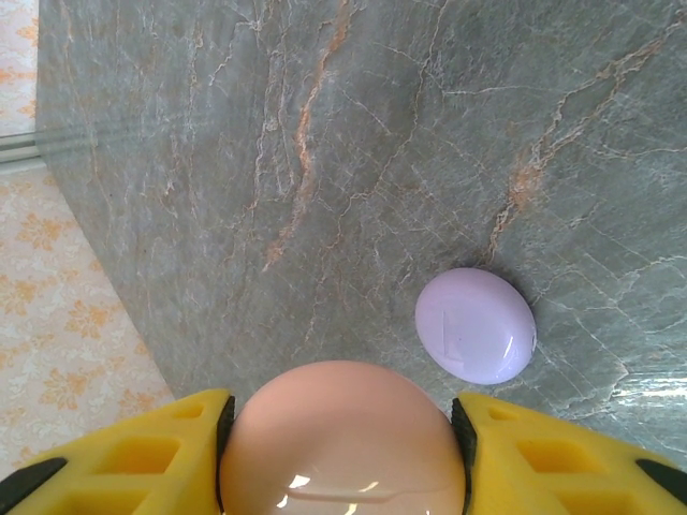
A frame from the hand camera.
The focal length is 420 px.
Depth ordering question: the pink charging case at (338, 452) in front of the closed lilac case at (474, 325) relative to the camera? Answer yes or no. Yes
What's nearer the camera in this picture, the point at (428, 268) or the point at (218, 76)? point at (428, 268)
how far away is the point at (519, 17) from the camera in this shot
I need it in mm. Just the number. 130
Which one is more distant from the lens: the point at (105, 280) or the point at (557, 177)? point at (105, 280)
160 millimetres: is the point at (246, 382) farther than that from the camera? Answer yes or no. Yes
